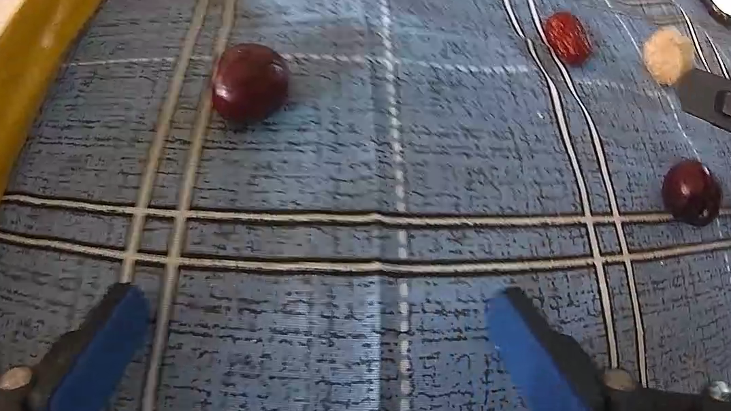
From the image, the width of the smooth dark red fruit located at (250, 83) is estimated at 2.5 cm.
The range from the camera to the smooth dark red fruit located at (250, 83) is 13.3 cm.
